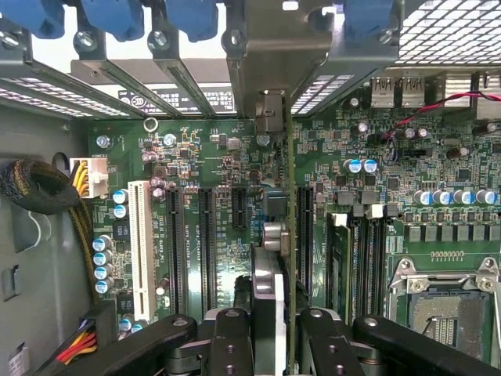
### Work out the camera-relative left/right, up/down and forward/back move that takes the white connector at x=139, y=199 to the spot where the motherboard at x=399, y=213 is.
A) right: 0.161 m, down: 0.009 m, forward: 0.015 m
B) left: 0.161 m, down: 0.009 m, forward: 0.015 m
A

### Compared with 0.03 m, is the white connector wider?
A) Yes
B) No
B

